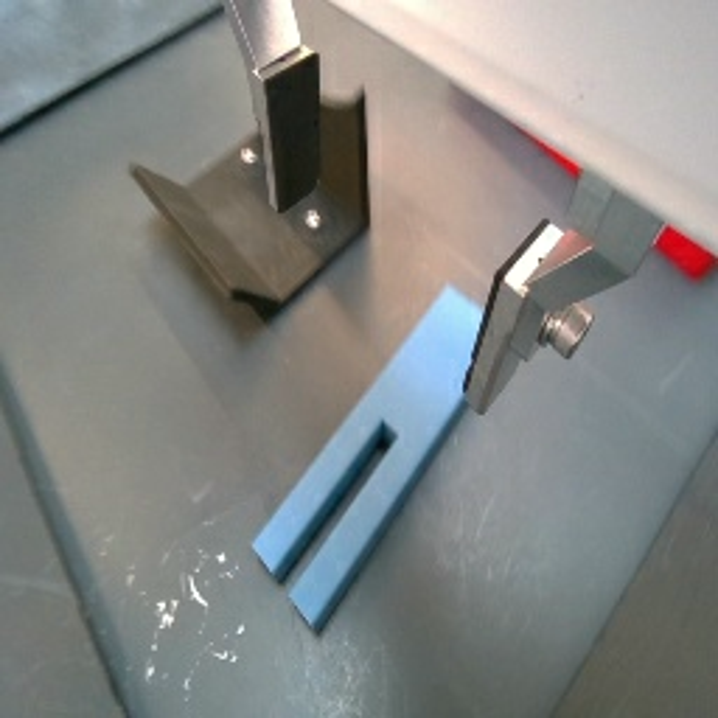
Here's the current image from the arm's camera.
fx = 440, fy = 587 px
[INFO] depth to the dark fixture at pixel [259, 225]: 30cm
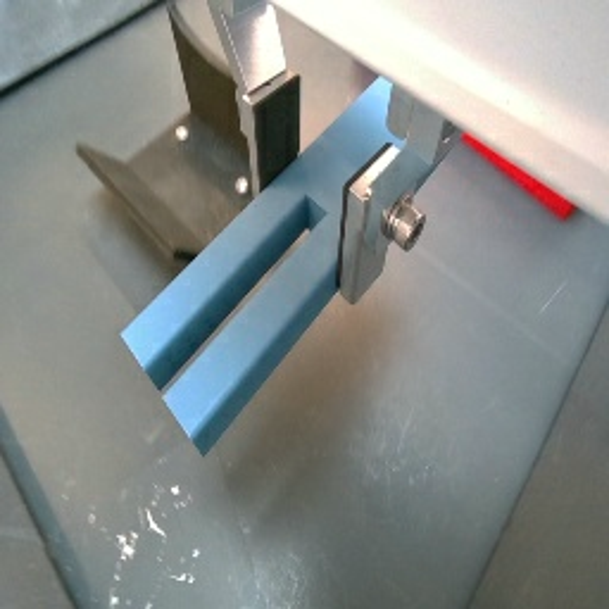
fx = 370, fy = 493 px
[INFO] depth to the grey floor at pixel [431, 476]: 20cm
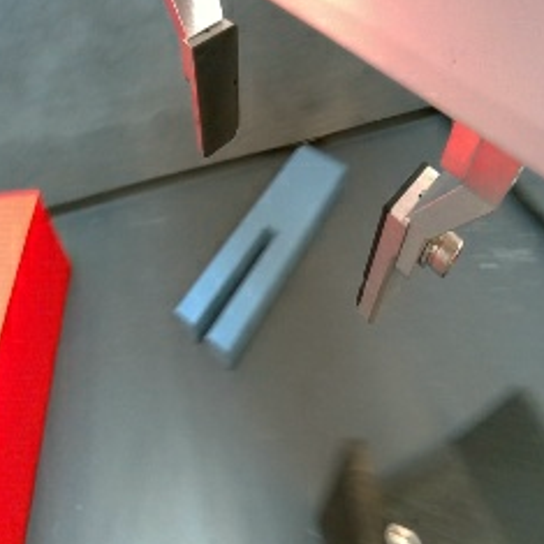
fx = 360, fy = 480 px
[INFO] depth to the spot at pixel [63, 133]: 26cm
